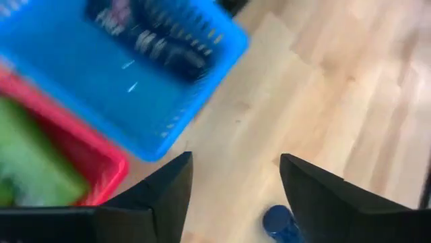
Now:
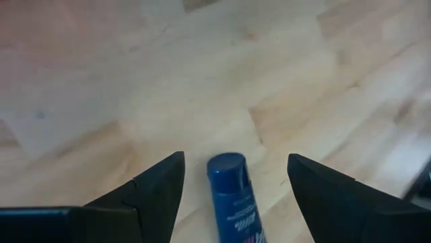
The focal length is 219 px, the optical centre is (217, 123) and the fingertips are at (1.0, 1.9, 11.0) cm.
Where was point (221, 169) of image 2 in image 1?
[276, 231]
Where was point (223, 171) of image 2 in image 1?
[278, 232]
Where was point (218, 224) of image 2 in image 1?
out of view
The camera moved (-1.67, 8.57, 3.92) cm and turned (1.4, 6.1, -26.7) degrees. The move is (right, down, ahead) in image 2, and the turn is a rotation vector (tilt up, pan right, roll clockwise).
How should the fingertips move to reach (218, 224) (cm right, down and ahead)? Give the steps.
Match in image 1: out of view, so can't triangulate
Depth ≈ 16.1 cm
Right of the camera = (x - centre x) · depth / focal length = (218 - 217) · 16.1 / 219 = 0.1 cm
Down from the camera = (y - centre y) · depth / focal length = (224 - 123) · 16.1 / 219 = 7.4 cm
Offset = (right, down, depth) - fingertips = (0.1, 7.4, 16.1) - (1.0, 1.9, 11.0) = (-0.9, 5.5, 5.1) cm
Would closing now pinch that exact spot? no
